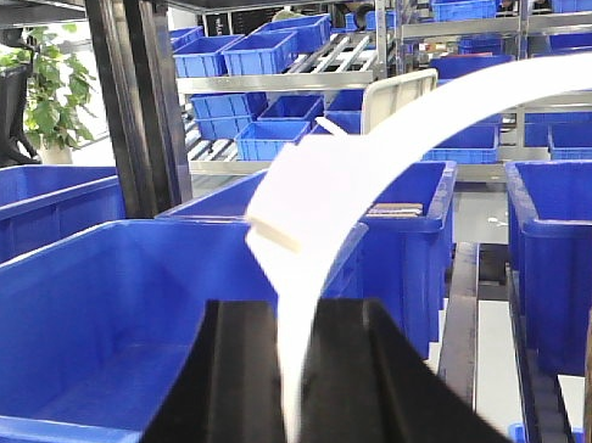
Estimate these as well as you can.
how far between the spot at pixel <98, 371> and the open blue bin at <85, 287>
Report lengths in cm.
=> 10
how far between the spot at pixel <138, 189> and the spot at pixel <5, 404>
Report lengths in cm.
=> 44
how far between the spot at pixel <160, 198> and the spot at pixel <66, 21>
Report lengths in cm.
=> 33
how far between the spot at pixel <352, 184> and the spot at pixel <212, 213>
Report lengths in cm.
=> 76
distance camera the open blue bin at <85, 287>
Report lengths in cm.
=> 67
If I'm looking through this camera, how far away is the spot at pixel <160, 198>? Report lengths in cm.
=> 94
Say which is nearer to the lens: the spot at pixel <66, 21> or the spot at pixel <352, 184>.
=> spot at pixel <352, 184>
